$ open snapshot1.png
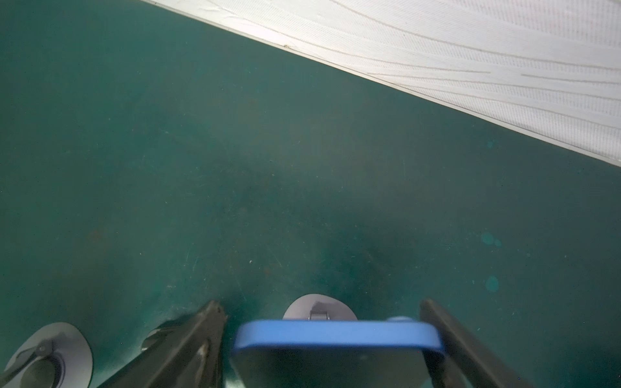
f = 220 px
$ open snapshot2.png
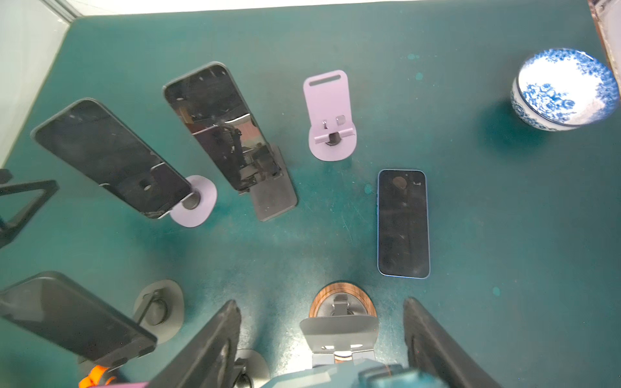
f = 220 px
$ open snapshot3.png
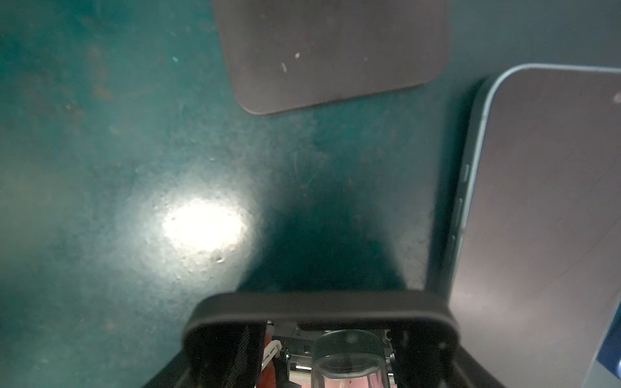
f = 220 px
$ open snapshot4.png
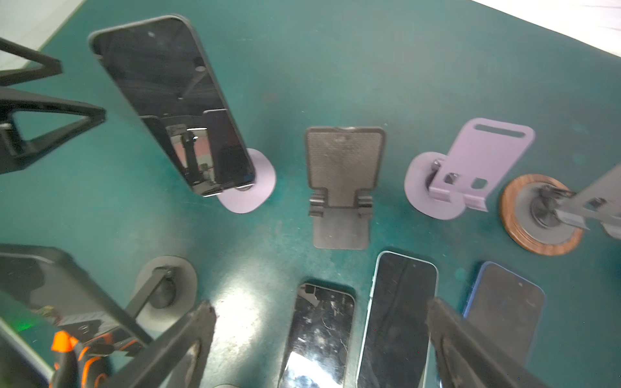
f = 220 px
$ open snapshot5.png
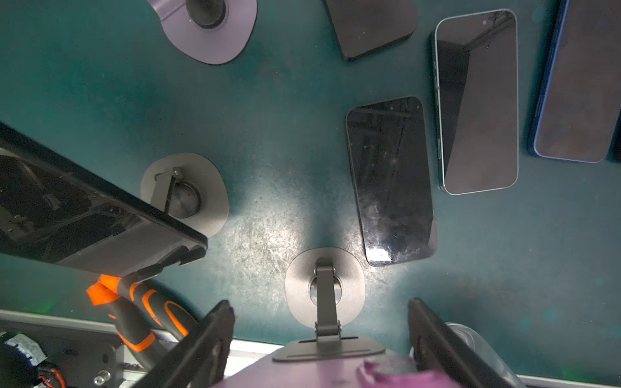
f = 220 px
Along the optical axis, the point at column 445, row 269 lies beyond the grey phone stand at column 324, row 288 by 1.2 in.
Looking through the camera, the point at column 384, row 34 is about 7.6 in away.
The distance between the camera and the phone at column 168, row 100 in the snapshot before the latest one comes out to 7.2 in.
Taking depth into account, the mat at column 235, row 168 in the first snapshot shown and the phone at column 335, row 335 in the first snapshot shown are 9.3 in apart.
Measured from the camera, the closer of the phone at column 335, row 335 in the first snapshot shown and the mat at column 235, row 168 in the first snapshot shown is the phone.
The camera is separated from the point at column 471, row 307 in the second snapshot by 11.3 in.
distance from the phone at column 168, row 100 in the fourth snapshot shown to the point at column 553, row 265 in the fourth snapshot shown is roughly 17.4 in
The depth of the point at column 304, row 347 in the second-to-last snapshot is 10.0 in.
